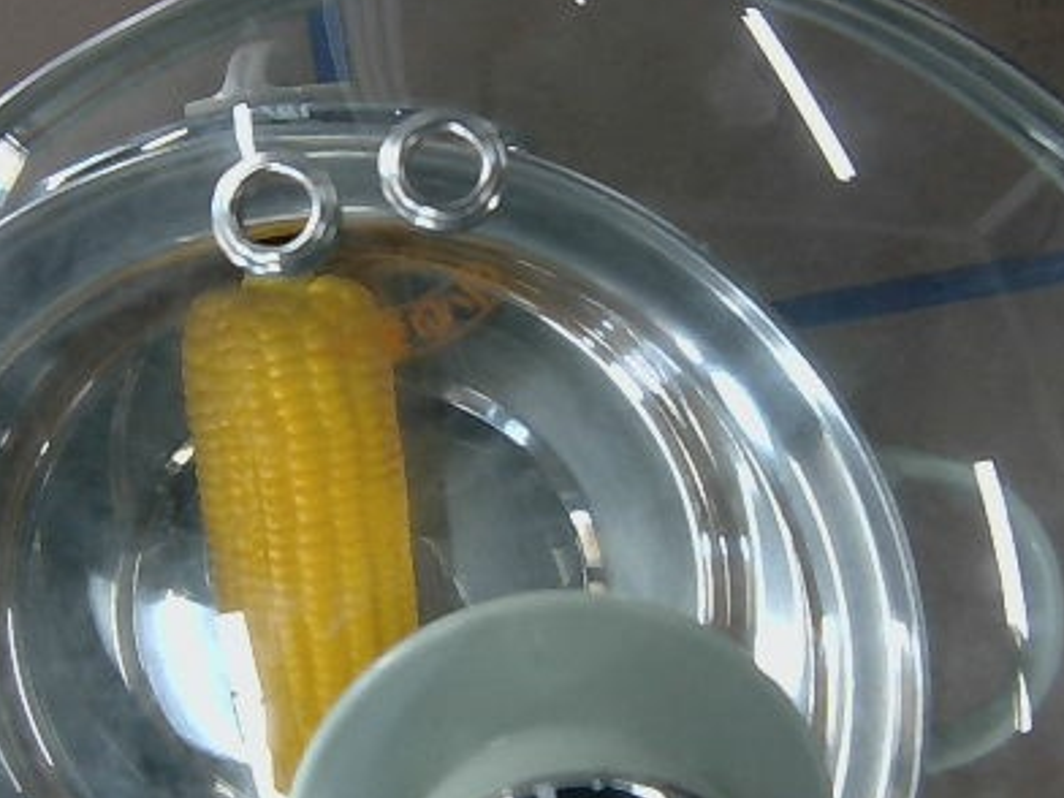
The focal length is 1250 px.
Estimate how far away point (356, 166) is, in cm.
21.7
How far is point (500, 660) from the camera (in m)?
0.159
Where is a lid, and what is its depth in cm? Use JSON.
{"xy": [701, 291], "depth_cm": 26.0}
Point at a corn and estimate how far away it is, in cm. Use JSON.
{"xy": [286, 359], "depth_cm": 25.8}
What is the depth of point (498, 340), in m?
0.280
